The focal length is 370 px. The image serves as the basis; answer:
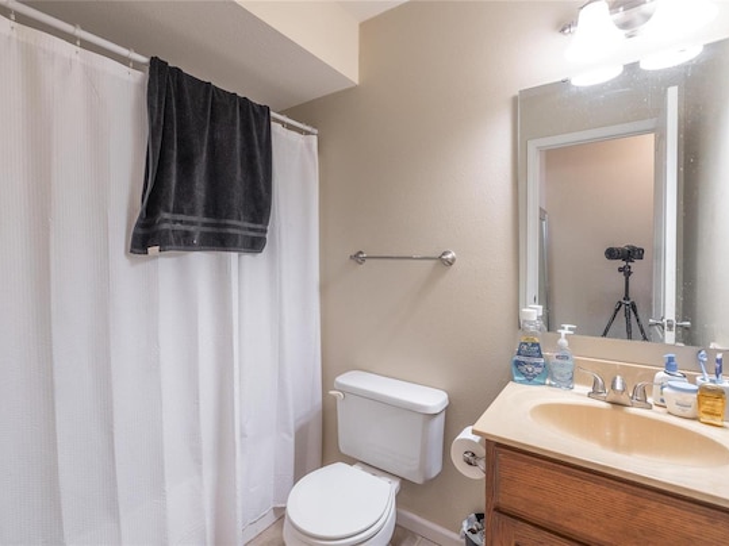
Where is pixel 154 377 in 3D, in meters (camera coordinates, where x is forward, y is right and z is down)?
(1.28, -0.75, 0.38)

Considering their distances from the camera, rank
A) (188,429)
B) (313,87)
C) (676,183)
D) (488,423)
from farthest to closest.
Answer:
(313,87)
(188,429)
(676,183)
(488,423)

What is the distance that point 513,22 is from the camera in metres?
1.40

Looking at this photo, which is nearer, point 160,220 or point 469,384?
point 160,220

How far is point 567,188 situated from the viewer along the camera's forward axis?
52.5 inches

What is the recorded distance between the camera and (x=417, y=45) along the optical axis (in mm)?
1617

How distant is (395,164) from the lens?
1683mm

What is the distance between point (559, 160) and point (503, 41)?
508mm

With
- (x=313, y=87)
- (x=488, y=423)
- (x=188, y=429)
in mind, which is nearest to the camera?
(x=488, y=423)

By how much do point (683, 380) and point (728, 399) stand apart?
0.31ft

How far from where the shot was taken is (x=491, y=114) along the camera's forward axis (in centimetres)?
145

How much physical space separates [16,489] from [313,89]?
1868 mm

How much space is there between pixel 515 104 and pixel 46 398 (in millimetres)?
1833

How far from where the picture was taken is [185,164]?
4.33 ft

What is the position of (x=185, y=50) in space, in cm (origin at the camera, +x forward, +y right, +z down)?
(142, -70, -87)

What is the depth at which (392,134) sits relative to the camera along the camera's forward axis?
1687 mm

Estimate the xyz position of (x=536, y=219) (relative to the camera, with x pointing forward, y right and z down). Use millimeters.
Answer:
(1375, 617, -193)

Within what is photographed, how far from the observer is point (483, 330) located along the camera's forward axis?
1478mm

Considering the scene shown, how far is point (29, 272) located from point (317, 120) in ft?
4.62

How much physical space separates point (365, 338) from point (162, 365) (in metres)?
0.88

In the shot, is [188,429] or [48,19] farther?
[188,429]

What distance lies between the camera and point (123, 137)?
120cm
